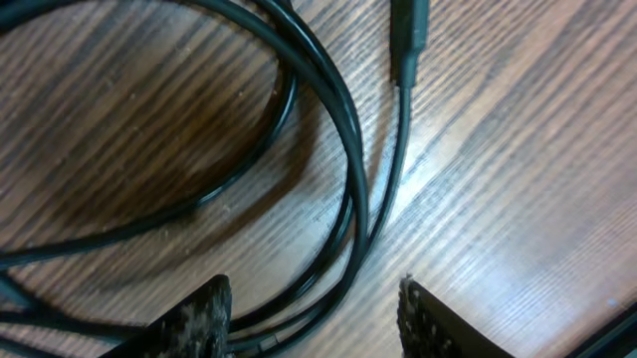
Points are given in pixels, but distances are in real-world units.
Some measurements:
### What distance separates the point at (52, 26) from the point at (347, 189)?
The distance is about 9.6 cm.

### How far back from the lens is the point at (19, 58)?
Approximately 8.1 cm.

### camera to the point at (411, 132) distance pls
11.7 cm, roughly.

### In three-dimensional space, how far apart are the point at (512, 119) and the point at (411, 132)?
Close to 4.3 cm.

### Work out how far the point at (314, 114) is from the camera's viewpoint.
Its depth is about 10.6 cm.

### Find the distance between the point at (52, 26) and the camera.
Estimated at 8.0 cm.

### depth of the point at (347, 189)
Roughly 11.9 cm from the viewpoint.

